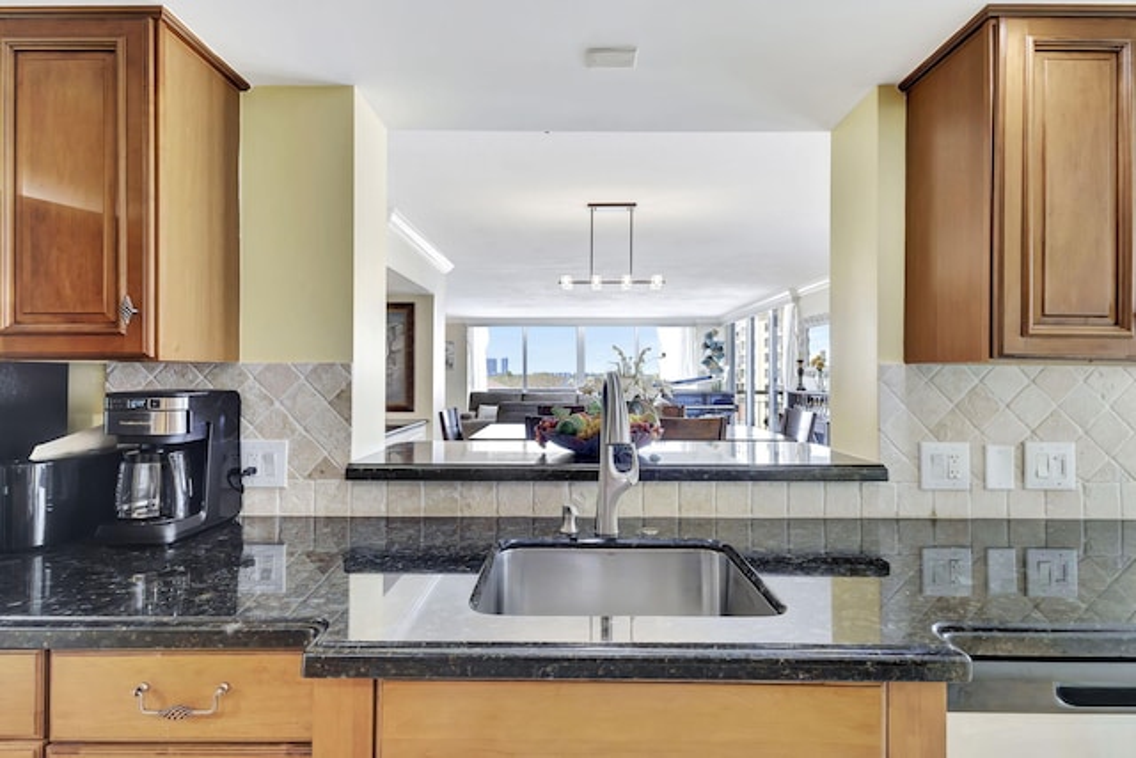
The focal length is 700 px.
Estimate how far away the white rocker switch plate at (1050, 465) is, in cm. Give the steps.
Endpoints: (1022, 465), (1076, 465)
Real span ~ 13.4 cm
Apparent span = 1076 - 1022 = 54 px
Depth = focal length * real span / apparent span = 700 * 13.4 / 54 = 173.7 cm
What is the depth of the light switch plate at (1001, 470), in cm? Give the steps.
Endpoints: (999, 444), (1000, 490)
Real span ~ 11.5 cm
Apparent span = sqrt((1000 - 999)**2 + (490 - 444)**2) = 46 px
Depth = focal length * real span / apparent span = 700 * 11.5 / 46 = 175.0 cm
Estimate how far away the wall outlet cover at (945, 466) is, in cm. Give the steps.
Endpoints: (919, 466), (970, 466)
Real span ~ 12.9 cm
Apparent span = 970 - 919 = 51 px
Depth = focal length * real span / apparent span = 700 * 12.9 / 51 = 177.1 cm
